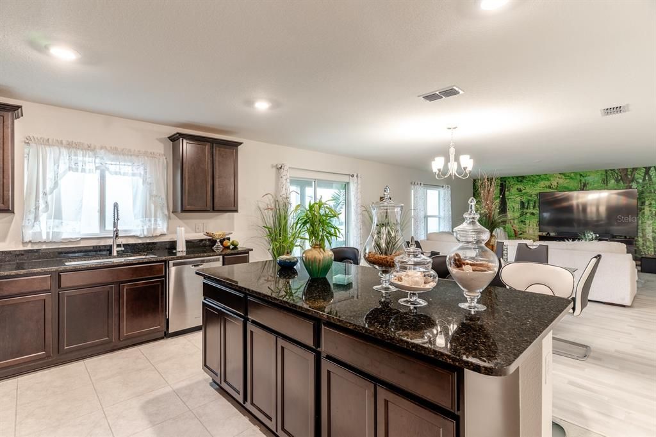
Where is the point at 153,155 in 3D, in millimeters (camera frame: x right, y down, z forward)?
(-2109, -762, 3895)

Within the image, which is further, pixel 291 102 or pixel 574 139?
pixel 574 139

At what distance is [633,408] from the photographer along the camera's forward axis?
227cm

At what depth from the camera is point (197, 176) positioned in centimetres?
395

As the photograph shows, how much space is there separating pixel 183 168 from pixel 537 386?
382 centimetres

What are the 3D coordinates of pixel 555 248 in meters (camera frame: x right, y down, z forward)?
(3.68, 0.48, 5.20)

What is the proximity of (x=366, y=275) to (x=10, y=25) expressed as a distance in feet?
8.69

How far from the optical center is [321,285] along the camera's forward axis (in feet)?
6.72

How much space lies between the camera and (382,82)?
8.75ft

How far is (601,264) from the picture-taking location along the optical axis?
481 cm

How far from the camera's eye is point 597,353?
316cm

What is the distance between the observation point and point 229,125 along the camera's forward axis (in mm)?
4035

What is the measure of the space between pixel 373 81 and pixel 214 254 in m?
2.56

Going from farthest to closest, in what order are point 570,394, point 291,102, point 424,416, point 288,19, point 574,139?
point 574,139, point 291,102, point 570,394, point 288,19, point 424,416

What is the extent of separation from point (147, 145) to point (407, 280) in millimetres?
3682

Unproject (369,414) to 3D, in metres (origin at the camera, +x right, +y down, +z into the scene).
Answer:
(0.17, 0.80, 1.33)

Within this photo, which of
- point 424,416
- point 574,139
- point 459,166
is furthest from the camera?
point 459,166

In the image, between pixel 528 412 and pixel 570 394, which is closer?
pixel 528 412

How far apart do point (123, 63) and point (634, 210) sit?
1013 centimetres

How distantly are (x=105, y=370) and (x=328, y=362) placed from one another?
2.46 m

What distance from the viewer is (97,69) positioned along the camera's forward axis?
2432mm

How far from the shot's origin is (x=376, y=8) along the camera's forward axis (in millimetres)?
1725

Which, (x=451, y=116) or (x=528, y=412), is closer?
(x=528, y=412)
